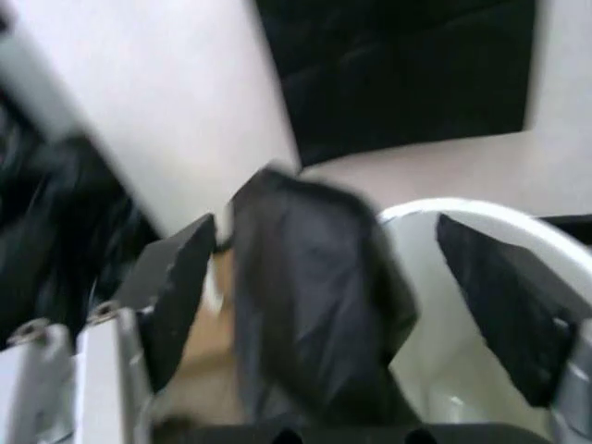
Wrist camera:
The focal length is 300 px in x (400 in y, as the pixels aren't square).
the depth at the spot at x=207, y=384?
59.0 cm
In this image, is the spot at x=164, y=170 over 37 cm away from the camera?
yes
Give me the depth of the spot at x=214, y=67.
47.5 cm
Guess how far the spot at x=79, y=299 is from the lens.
59.6 cm
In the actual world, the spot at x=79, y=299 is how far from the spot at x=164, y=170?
25.4 cm
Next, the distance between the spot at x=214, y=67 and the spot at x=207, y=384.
44.1 cm
